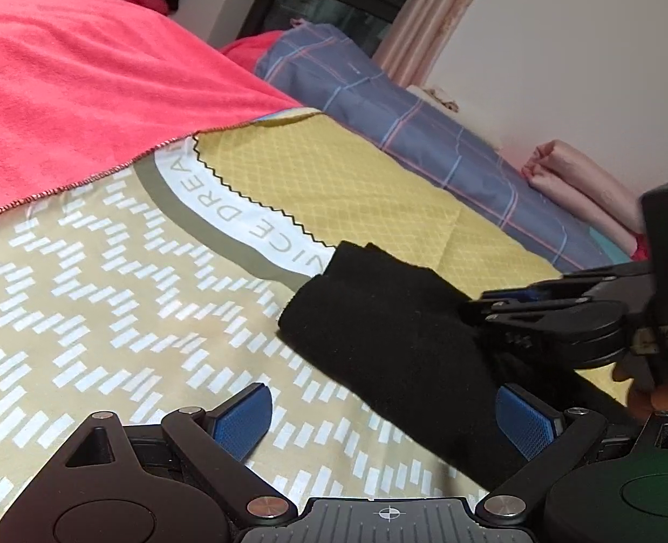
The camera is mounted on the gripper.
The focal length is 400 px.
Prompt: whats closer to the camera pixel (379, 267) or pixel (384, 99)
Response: The closer one is pixel (379, 267).

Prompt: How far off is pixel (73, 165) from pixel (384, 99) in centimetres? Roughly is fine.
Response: Best guess: 91 centimetres.

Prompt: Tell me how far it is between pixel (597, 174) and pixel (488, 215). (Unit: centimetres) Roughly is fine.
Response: Approximately 59 centimetres.

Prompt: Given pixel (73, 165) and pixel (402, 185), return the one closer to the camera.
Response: It looks like pixel (73, 165) is nearer.

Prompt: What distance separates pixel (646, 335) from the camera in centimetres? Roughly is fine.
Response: Pixel (646, 335) sits about 15 centimetres away.

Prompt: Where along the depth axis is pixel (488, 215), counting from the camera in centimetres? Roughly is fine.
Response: That's 89 centimetres.

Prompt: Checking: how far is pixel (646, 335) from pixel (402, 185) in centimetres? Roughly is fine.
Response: Around 32 centimetres, point to point.

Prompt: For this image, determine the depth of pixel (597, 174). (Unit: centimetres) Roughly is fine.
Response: It's about 111 centimetres away.

